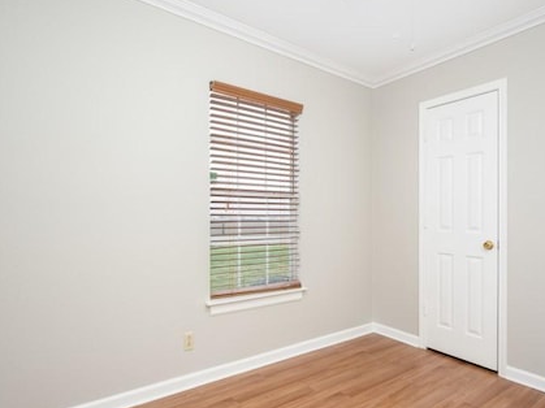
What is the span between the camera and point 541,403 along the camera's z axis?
2081mm

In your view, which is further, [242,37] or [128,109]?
[242,37]

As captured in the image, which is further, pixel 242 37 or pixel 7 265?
pixel 242 37

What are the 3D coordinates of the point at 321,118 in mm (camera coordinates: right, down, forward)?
(465, -780, 3156)

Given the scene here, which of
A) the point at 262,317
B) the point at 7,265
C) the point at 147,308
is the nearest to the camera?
the point at 7,265

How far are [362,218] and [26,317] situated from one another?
283cm

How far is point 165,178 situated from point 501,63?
2686 millimetres

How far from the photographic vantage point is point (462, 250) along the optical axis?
9.10 feet

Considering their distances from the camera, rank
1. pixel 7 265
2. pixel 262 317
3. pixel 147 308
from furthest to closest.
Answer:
pixel 262 317 > pixel 147 308 > pixel 7 265

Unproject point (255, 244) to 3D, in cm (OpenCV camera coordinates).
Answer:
(-13, 34, 268)

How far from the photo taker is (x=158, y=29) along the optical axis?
2320 mm

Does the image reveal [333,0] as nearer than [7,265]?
No

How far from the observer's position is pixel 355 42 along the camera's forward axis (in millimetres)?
2896

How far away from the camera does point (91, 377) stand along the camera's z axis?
195 centimetres

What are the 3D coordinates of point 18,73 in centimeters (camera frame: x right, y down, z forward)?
(-135, -69, 186)

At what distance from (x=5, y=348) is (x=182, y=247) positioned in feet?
3.53

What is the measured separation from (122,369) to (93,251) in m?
0.77

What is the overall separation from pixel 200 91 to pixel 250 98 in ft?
1.31

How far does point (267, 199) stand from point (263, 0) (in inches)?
55.5

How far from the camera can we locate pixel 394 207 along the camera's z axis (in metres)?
3.32

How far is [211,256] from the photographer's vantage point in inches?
96.4

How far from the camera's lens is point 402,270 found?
3230 millimetres

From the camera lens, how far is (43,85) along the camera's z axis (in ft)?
6.29
